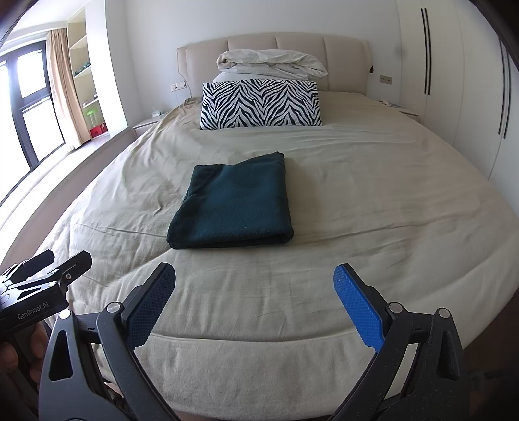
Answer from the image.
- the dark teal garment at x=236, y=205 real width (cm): 22.6
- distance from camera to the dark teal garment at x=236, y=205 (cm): 39.7
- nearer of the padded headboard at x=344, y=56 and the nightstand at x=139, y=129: padded headboard
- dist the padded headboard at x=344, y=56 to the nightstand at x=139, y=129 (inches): 87.2
